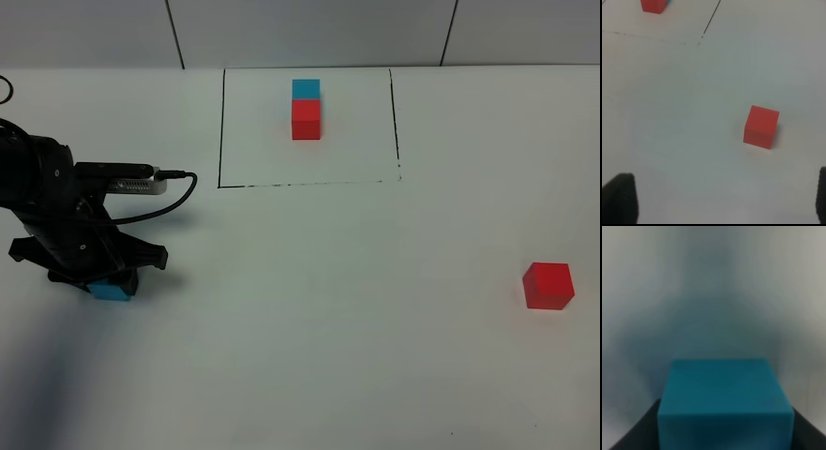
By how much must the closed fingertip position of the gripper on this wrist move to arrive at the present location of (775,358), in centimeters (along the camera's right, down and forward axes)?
(2.2, -2.2, 0.5)

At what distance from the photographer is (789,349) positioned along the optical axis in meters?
0.11

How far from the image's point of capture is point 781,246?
0.293 feet

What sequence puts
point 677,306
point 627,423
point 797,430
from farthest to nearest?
point 627,423 > point 677,306 > point 797,430

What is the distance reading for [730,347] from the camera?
4.14 inches

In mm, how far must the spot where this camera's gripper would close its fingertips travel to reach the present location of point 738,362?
22

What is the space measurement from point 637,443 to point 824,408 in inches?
3.64

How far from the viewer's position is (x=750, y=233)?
0.09m

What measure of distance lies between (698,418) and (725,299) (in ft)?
0.16

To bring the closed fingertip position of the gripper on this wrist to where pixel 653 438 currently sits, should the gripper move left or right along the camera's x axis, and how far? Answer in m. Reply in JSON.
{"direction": "left", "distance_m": 0.025}

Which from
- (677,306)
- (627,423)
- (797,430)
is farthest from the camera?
(627,423)

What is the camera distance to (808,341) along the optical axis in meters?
0.10

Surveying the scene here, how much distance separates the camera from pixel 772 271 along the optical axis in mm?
93

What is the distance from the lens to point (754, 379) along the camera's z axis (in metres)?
0.10

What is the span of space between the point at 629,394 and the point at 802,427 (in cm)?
7.9

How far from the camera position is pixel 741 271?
0.09m

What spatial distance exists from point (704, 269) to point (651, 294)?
24 millimetres

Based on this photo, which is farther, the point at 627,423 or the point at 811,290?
the point at 627,423

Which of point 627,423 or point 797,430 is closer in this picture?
point 797,430

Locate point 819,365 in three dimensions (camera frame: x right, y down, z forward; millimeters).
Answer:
(49, 13, 109)

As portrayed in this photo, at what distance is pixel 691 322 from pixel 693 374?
0.88 inches

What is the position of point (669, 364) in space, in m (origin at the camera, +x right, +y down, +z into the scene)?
(-0.020, 0.012, 0.108)

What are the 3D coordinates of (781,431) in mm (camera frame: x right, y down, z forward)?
(23, 31, 79)

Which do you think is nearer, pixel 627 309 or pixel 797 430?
pixel 797 430

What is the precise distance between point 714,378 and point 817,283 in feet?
0.19

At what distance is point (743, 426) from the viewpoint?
0.08 metres
